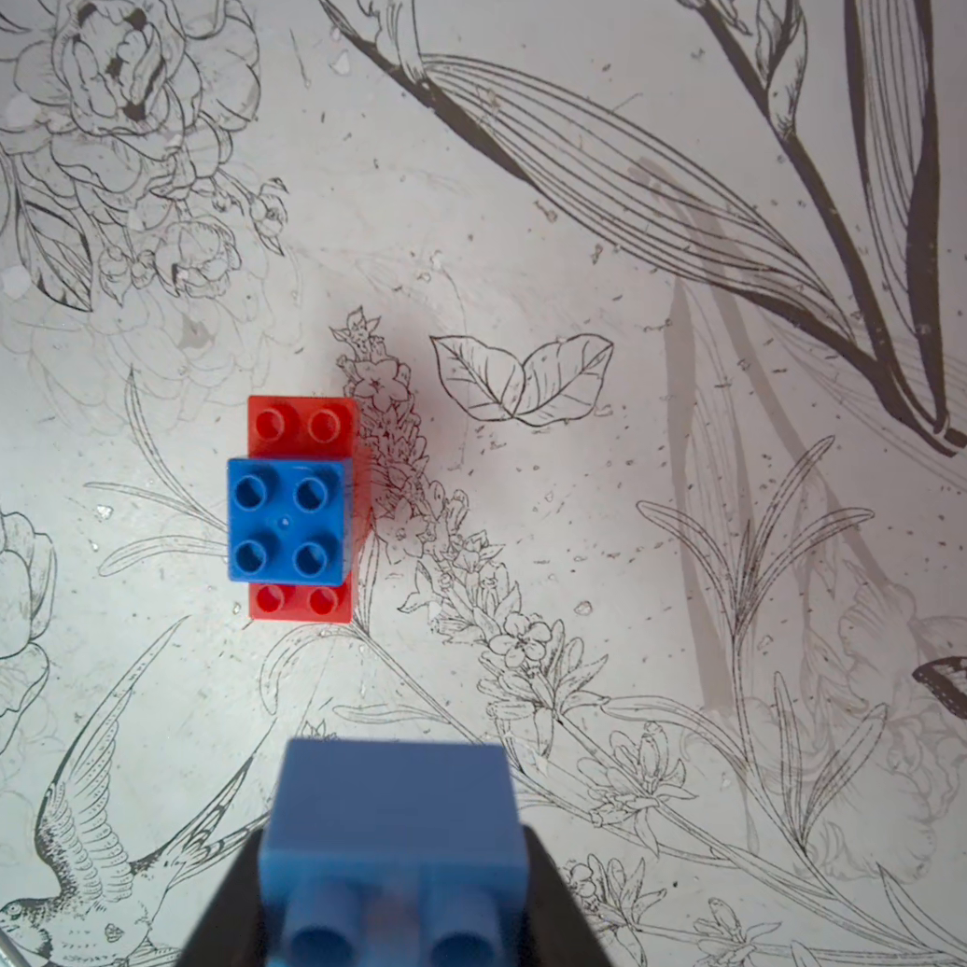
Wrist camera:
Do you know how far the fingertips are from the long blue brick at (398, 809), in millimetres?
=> Approximately 22mm.
